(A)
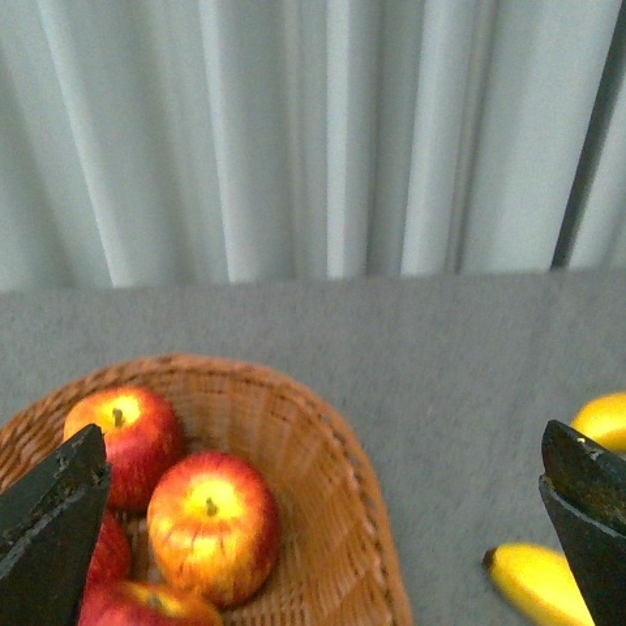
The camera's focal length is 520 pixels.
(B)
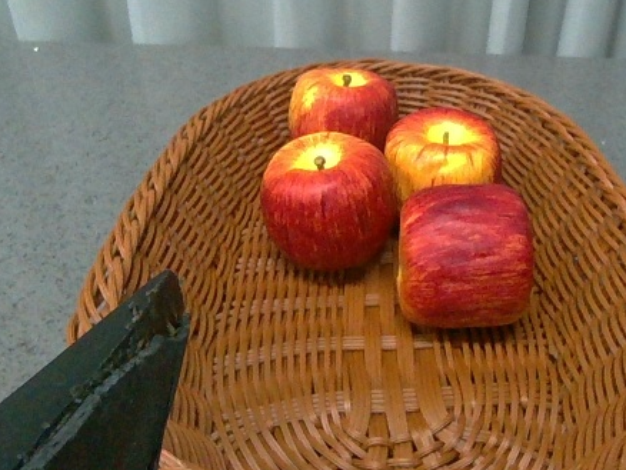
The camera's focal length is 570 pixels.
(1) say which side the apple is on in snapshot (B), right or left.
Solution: Right
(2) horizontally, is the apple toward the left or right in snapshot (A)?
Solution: Left
